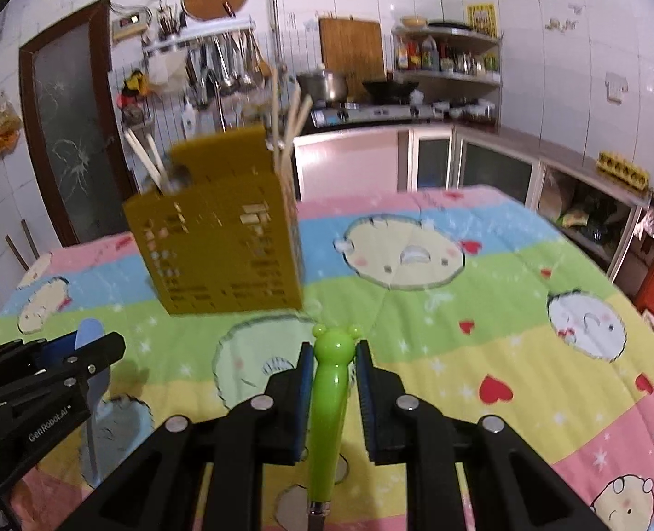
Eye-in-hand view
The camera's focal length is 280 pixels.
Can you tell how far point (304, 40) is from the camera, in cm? about 125.9 cm
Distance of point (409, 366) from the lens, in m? about 0.198 m
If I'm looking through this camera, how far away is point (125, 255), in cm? about 37.7 cm
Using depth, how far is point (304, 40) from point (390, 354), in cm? about 173.9 cm
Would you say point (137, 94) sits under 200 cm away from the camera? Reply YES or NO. YES
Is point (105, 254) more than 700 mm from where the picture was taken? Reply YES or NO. NO
